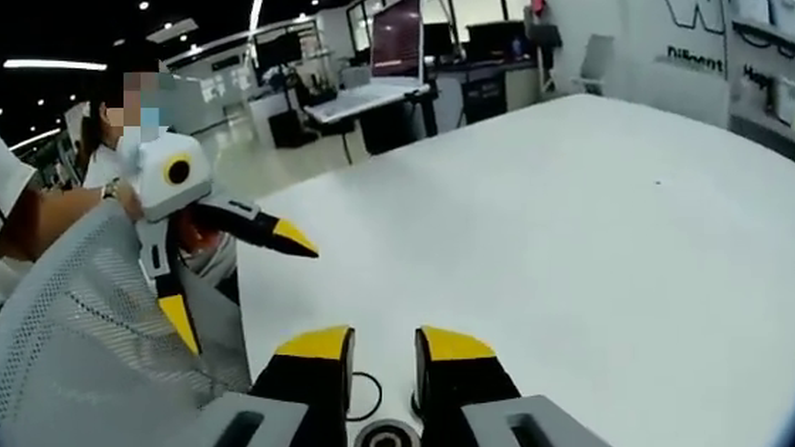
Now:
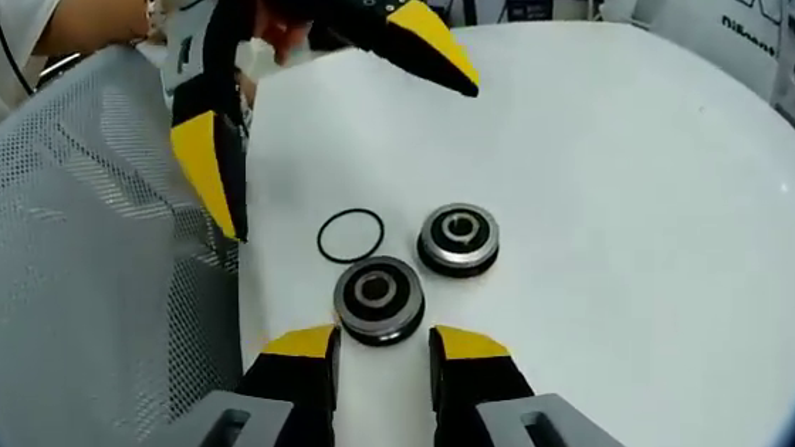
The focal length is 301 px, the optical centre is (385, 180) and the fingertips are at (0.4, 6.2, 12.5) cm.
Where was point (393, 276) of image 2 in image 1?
[398, 434]
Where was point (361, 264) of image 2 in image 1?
[370, 425]
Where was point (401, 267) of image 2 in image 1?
[401, 426]
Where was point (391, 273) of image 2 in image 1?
[395, 432]
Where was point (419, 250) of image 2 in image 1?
[413, 403]
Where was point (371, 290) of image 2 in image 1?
[382, 446]
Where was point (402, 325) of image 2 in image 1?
out of view
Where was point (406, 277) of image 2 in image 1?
[407, 433]
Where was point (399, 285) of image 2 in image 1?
[403, 441]
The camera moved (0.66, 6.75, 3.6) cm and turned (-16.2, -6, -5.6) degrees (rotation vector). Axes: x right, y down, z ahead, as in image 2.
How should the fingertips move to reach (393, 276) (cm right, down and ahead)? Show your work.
In image 1: (398, 434)
Lens distortion: too large to triangulate
Depth ≈ 13.8 cm
Right of the camera ≈ 0.4 cm
Down from the camera ≈ 4.6 cm
From the fingertips = (right, down, depth) − fingertips = (0.4, 4.6, 13.8) − (0.4, 6.2, 12.5) = (0.0, -1.6, 1.3) cm
Would closing now pinch that exact spot? maybe
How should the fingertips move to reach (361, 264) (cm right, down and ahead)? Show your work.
In image 1: (370, 425)
Lens distortion: too large to triangulate
Depth ≈ 14.6 cm
Right of the camera = (x − centre x) × depth / focal length = (361 − 385) × 14.6 / 301 = -1.2 cm
Down from the camera = (y − centre y) × depth / focal length = (264 − 180) × 14.6 / 301 = 4.1 cm
From the fingertips = (right, down, depth) − fingertips = (-1.2, 4.1, 14.6) − (0.4, 6.2, 12.5) = (-1.6, -2.1, 2.1) cm
Would closing now pinch that exact spot? no
